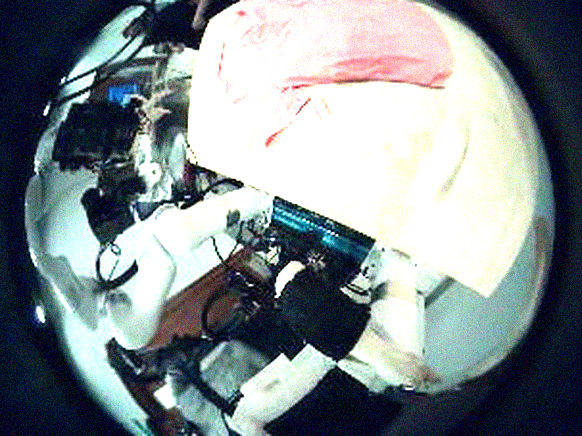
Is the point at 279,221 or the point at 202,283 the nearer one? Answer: the point at 279,221
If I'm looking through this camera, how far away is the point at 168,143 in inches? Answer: 41.3 in
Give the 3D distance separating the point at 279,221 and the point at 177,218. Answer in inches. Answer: 12.2 in
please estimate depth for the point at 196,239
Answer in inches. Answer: 11.3 in
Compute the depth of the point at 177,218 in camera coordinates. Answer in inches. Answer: 10.3 in
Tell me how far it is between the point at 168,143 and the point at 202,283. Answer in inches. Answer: 59.8 in
